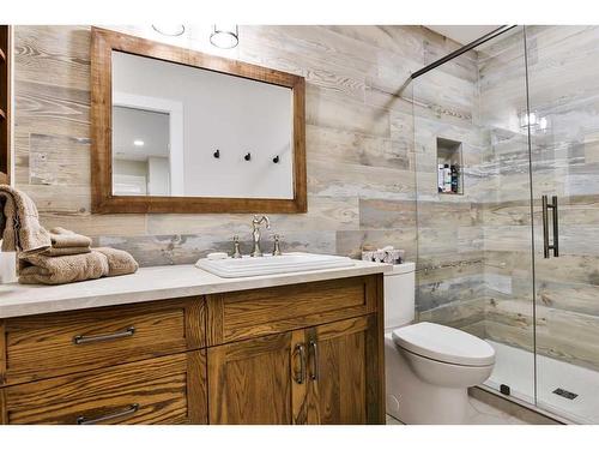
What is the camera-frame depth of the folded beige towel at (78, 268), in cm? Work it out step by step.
Edge pixels: (18, 274), (136, 260)
Physical span across the line of sight ≈ 33.8 cm
Span in pixels = sqrt((136 - 18)^2 + (274 - 260)^2) = 119 px
Focal length ≈ 340 px
Distance = focal length * physical span / span in pixels = 340 * 33.8 / 119 = 96.6 cm
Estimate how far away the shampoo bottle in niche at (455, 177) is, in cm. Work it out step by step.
Edge pixels: (454, 164), (455, 193)
Physical span across the line of sight ≈ 20.1 cm
Span in pixels = sqrt((455 - 454)^2 + (193 - 164)^2) = 29 px
Distance = focal length * physical span / span in pixels = 340 * 20.1 / 29 = 235.7 cm
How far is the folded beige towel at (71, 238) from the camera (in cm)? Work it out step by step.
Edge pixels: (50, 239), (91, 239)
Physical span across the line of sight ≈ 12.2 cm
Span in pixels = 91 - 50 = 41 px
Distance = focal length * physical span / span in pixels = 340 * 12.2 / 41 = 101.2 cm
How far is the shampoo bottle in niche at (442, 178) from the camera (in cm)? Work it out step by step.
Edge pixels: (441, 163), (441, 192)
Physical span across the line of sight ≈ 19.5 cm
Span in pixels = 192 - 163 = 29 px
Distance = focal length * physical span / span in pixels = 340 * 19.5 / 29 = 228.6 cm
